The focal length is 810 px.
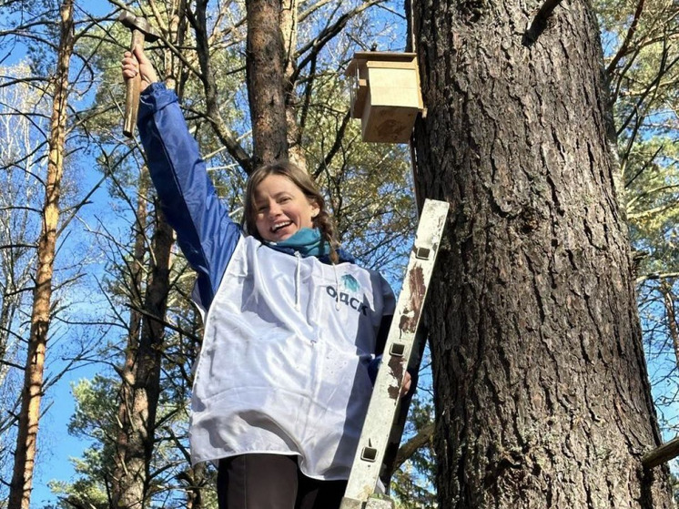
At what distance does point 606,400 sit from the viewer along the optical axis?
1666mm

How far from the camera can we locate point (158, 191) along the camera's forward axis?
211 cm

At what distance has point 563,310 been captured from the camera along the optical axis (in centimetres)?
175

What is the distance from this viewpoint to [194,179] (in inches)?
82.9

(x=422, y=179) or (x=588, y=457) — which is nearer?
(x=588, y=457)

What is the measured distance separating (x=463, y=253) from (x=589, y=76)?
0.58m

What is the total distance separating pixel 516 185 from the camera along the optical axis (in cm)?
187

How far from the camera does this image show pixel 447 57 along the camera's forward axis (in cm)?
209

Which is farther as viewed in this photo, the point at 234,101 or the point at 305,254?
the point at 234,101

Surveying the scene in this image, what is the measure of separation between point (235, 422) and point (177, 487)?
3.76 metres

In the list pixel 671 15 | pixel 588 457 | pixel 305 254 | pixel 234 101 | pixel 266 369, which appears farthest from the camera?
pixel 234 101

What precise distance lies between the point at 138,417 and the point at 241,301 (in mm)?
5441

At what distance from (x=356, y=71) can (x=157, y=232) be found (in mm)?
6325

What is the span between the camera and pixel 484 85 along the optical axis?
2.00m

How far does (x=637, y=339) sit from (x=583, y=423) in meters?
0.27

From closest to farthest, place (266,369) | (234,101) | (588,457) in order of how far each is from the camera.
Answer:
1. (588,457)
2. (266,369)
3. (234,101)

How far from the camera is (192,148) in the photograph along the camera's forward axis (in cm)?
213

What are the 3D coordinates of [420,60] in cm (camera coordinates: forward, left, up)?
(221, -22, 53)

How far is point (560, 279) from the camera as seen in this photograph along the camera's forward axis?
5.81ft

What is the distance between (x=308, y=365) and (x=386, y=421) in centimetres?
27

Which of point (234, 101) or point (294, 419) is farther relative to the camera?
point (234, 101)

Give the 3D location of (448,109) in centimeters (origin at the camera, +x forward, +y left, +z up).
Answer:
(205, -28, 37)

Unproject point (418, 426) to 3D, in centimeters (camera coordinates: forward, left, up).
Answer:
(830, -81, -177)
